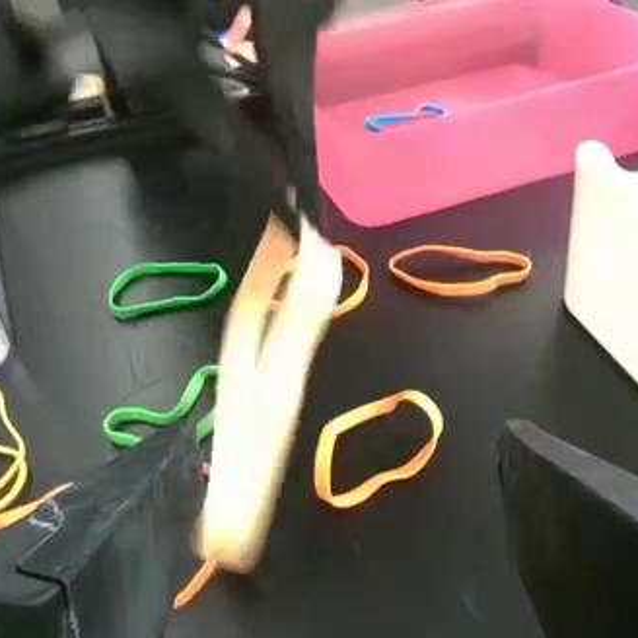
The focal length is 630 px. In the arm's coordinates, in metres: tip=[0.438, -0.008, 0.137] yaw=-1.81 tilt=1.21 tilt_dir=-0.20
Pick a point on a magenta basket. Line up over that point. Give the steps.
Magenta basket: at (602, 86)
Spot straight below the gripper: below the image
Offset right in the image ≈ 0.168 m
Offset up in the image ≈ 0.320 m
Image right, in the arm's axes = (cos(yaw), sin(yaw)) = (cos(-1.81), sin(-1.81)) = (-0.237, -0.972)
Image up, in the arm's axes = (-sin(yaw), cos(yaw)) = (0.972, -0.237)
Move = offset right * image right + offset up * image up = 0.168 * (-0.237, -0.972) + 0.320 * (0.972, -0.237) = (0.271, -0.239) m
New position = tip + move = (0.438, -0.008) + (0.271, -0.239) = (0.709, -0.247) m
Distance to move = sqrt(0.271^2 + (-0.239)^2) = 0.361 m
Lined up to begin with (within 0.02 m)? 0.361 >= 0.02, so no
